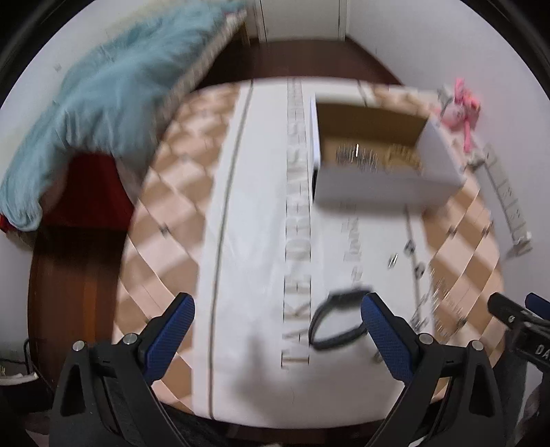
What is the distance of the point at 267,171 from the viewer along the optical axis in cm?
26.7

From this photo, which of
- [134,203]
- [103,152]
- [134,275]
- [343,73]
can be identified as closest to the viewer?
[134,275]

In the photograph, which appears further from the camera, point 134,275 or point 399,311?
point 134,275

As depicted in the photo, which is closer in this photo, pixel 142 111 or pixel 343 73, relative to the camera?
pixel 142 111

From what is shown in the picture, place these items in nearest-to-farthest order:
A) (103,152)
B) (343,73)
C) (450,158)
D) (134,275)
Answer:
(450,158)
(134,275)
(103,152)
(343,73)

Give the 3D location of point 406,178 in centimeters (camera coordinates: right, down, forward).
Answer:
(12.9, -5.5, 17.5)

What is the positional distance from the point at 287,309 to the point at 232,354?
74 millimetres

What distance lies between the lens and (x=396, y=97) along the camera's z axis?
0.325 meters

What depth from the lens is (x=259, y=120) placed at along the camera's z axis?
310mm

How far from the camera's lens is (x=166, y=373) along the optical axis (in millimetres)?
178

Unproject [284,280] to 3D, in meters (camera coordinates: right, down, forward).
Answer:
(0.008, 0.047, 0.212)

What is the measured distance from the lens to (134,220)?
10.20 inches

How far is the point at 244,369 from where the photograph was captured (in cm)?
18.0

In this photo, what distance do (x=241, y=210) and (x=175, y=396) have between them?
0.788 ft

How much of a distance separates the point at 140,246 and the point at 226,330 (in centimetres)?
16.2

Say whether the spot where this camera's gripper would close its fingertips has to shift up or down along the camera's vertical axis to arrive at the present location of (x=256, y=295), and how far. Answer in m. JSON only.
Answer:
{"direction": "down", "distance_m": 0.028}

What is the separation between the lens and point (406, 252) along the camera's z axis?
8.26 inches

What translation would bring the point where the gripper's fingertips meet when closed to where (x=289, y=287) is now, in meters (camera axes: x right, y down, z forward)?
(0.014, 0.019, 0.079)

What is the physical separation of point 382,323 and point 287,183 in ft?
0.675

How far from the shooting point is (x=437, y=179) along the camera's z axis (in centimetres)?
16.7

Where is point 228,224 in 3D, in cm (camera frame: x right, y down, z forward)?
(-5.6, -1.1, 24.2)

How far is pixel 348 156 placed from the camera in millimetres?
263

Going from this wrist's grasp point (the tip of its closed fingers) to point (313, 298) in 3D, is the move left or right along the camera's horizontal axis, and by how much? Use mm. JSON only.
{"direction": "right", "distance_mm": 37}

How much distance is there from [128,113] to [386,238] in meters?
0.459

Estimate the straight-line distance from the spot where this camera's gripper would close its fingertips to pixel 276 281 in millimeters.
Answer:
83

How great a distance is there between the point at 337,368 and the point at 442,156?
0.282m

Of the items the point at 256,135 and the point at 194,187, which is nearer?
the point at 194,187
